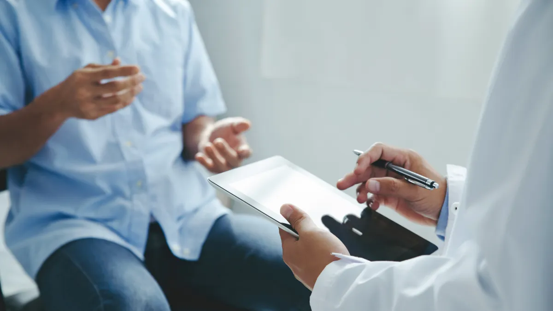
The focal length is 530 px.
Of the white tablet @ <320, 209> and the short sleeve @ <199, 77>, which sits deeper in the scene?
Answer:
My answer is the short sleeve.
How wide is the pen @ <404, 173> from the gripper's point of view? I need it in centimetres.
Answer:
0.9 cm
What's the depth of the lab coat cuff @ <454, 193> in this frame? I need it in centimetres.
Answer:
The camera is 66.4 cm from the lab coat cuff @ <454, 193>.
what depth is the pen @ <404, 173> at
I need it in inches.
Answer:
Maybe 25.4 in.
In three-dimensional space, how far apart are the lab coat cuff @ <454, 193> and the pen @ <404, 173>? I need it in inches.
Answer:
Estimated: 2.9 in.
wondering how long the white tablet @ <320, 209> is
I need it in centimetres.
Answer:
Maybe 28.2 cm.
